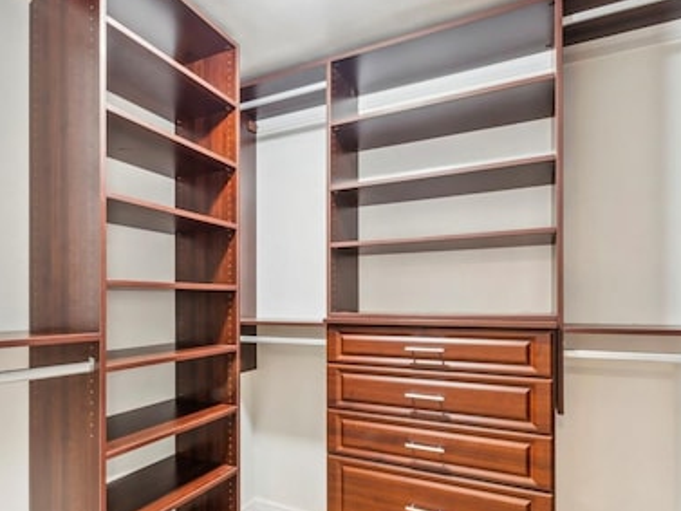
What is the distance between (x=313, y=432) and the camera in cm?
245

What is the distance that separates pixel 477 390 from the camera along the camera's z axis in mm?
1675

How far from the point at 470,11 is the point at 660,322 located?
150cm

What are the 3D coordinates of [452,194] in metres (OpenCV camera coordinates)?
(0.52, -0.27, 2.20)

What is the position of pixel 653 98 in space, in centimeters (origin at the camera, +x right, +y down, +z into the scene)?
(123, -61, 195)

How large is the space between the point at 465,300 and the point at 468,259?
0.64 ft

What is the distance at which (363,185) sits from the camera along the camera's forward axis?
2.04m

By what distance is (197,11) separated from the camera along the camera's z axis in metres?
1.76

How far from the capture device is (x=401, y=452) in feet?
5.81

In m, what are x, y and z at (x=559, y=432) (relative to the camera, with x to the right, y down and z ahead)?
(0.95, 0.78, 1.95)

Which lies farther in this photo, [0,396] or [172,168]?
[172,168]

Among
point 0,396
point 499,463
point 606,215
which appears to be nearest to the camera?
point 0,396

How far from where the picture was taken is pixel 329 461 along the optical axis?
1.88 metres

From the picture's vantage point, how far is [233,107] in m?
1.98

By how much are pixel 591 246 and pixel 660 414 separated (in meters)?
0.72

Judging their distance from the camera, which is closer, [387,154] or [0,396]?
[0,396]

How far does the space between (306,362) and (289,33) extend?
1643mm

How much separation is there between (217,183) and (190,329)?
68 centimetres

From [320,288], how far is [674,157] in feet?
5.32

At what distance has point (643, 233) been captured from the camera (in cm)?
191

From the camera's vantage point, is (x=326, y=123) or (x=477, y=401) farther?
(x=326, y=123)

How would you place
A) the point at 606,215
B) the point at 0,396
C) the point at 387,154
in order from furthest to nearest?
the point at 387,154 → the point at 606,215 → the point at 0,396

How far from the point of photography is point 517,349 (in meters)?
1.64
